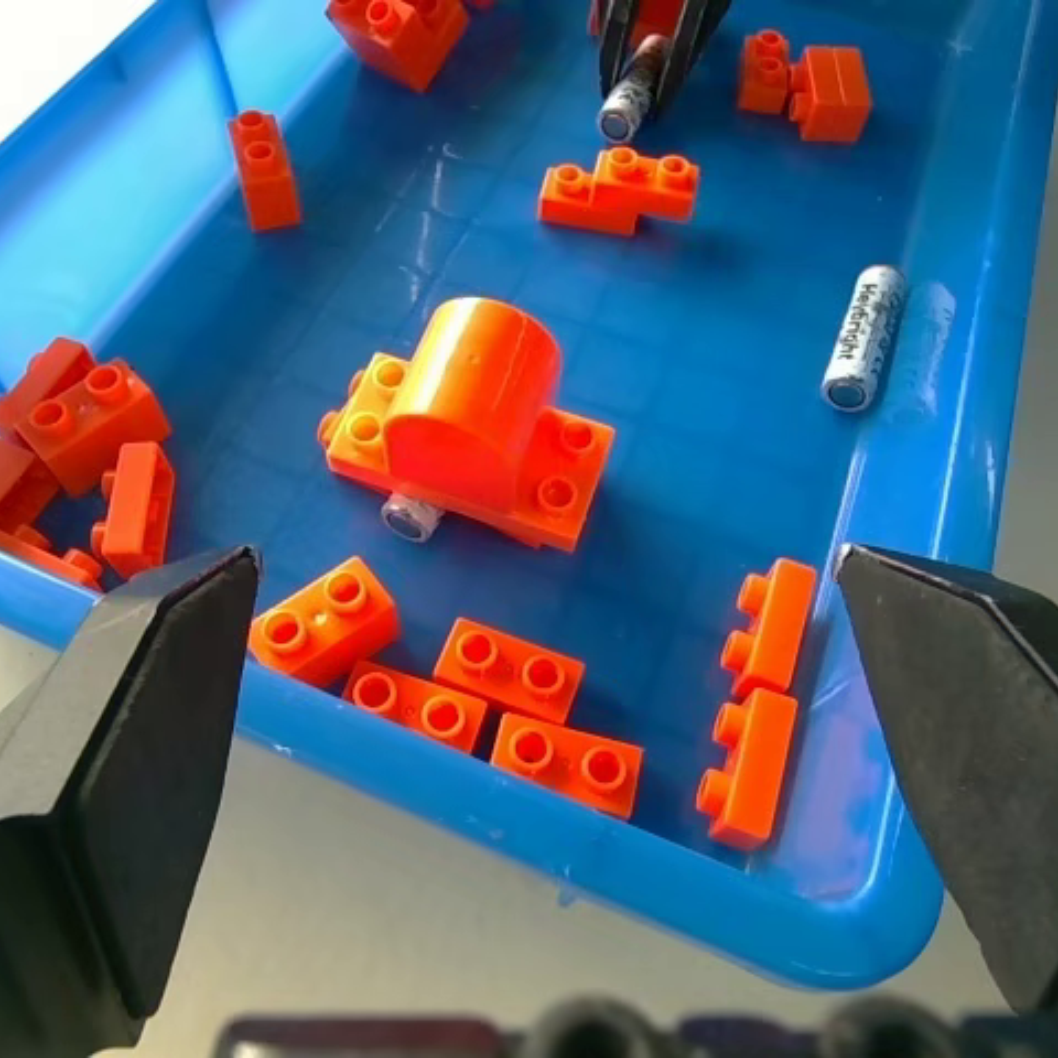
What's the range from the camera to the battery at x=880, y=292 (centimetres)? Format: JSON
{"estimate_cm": 21.2}
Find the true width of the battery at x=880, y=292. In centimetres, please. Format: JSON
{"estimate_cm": 1.3}
